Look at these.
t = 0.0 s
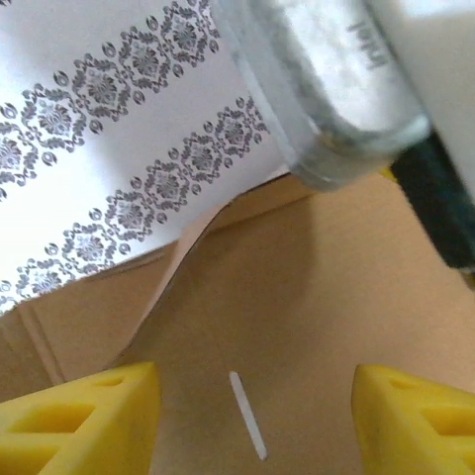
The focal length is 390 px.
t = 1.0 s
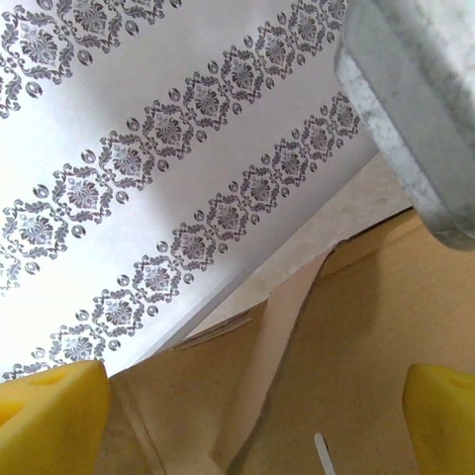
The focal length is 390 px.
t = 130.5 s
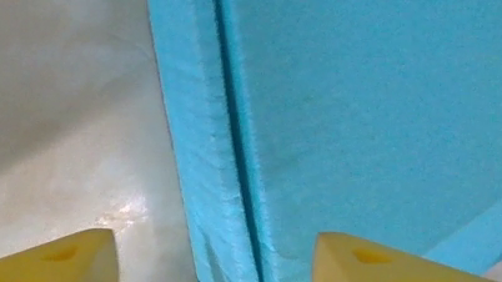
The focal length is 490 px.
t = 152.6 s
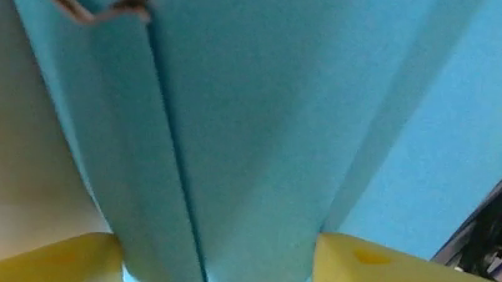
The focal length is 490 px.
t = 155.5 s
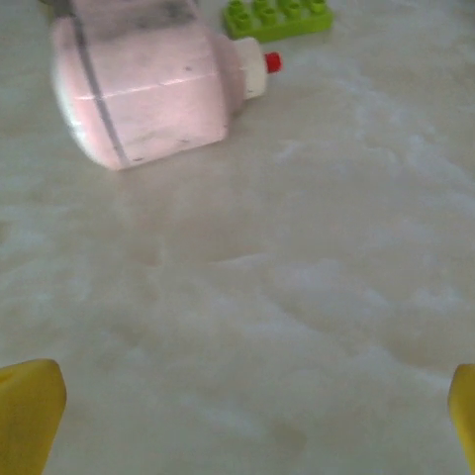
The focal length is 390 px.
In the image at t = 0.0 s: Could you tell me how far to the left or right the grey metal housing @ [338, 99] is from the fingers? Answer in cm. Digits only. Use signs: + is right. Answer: 0.8
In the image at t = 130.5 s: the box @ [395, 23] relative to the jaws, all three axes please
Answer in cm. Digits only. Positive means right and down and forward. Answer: [4.7, -2.8, 5.2]
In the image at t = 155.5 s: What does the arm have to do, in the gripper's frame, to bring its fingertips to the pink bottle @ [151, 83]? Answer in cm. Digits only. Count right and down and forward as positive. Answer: [-3.9, -6.1, 8.6]
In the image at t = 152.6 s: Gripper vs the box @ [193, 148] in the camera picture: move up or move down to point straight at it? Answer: up
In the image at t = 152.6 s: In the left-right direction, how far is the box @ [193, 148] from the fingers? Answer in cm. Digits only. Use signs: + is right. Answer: -0.3
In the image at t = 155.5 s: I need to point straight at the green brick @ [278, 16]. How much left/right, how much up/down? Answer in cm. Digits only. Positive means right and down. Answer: [1.4, -9.2]
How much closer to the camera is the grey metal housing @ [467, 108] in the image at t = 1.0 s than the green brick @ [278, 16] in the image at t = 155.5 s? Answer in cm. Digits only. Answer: 19.8
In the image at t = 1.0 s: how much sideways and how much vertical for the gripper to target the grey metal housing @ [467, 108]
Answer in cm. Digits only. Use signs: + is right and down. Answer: [2.3, -6.6]
